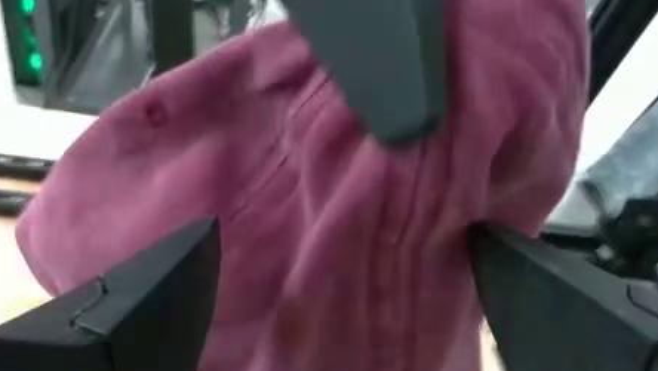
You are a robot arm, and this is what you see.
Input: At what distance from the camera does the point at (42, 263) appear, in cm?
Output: 12.1 centimeters.
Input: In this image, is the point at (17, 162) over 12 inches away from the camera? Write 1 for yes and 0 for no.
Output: 1
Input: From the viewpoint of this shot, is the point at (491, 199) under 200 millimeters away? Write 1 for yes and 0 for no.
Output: 1
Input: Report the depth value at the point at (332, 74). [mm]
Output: 92 millimeters.
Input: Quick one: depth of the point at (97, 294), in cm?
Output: 6.8 centimeters.
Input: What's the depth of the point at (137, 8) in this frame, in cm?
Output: 240.2 centimeters.
